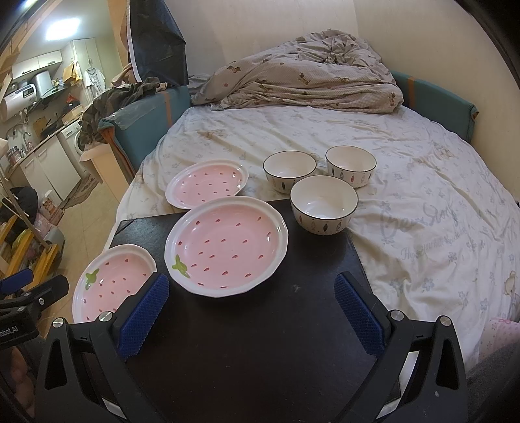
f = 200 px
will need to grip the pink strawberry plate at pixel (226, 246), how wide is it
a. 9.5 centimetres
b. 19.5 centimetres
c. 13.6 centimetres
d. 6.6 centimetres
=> b
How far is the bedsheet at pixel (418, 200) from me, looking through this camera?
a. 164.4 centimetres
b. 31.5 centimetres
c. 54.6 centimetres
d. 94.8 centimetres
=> b
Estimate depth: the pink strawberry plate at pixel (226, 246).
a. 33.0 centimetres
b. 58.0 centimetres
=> a
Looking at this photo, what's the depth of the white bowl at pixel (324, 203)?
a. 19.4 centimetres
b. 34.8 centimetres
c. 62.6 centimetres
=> b
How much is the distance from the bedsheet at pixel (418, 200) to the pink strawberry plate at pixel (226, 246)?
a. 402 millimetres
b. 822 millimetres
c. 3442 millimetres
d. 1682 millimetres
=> a
